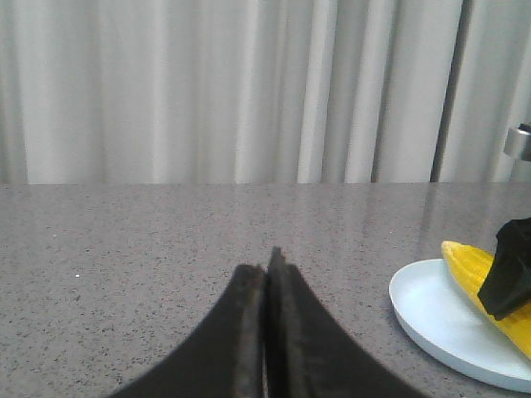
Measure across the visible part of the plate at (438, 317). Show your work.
Physical size ~ 15.3 cm
Edge pixels: (398, 272), (528, 393)
Apparent size = sqrt((528 - 398)**2 + (393 - 272)**2) = 178 px
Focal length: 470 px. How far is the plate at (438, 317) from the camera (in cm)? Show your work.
Depth = focal length * physical size / apparent size = 470 * 15.3 / 178 = 40.4 cm
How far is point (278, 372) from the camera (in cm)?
8.2
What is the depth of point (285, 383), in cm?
7.5
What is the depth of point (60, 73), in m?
0.67
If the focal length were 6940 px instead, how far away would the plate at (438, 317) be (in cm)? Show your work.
Depth = focal length * physical size / apparent size = 6940 * 15.3 / 178 = 596.5 cm
